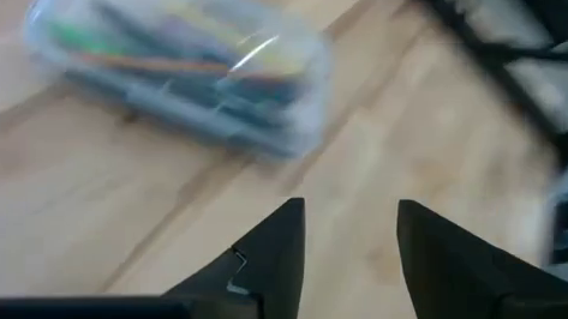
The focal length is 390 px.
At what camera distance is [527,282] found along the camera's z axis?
2.34 inches

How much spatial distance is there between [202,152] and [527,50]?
48.1 cm

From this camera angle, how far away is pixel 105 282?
9.11 inches

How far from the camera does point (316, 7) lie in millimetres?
393

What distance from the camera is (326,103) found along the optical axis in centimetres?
35.3

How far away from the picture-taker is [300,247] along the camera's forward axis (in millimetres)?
94

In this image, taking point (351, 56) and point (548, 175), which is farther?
point (548, 175)

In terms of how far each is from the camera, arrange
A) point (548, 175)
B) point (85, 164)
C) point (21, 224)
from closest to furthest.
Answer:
point (21, 224) → point (85, 164) → point (548, 175)

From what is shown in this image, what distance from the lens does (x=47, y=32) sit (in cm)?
26.6

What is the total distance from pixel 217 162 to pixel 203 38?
0.106 meters

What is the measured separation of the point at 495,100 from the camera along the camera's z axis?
496mm

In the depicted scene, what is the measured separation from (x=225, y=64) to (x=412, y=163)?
20.2 centimetres

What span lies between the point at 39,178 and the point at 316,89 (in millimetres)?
221

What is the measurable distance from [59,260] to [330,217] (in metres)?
0.184

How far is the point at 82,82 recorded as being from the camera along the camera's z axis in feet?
0.869

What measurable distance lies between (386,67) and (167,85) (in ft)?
0.765

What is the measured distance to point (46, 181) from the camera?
23.6cm

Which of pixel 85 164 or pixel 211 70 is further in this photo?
pixel 211 70

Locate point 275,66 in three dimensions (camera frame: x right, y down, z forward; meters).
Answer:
(-0.007, -0.082, 0.343)

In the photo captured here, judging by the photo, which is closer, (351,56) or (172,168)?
(172,168)

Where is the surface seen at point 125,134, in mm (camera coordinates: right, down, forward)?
(-104, -16, 265)

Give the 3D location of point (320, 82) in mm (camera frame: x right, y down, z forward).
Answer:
(34, -72, 360)

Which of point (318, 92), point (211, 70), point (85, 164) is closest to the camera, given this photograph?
point (85, 164)
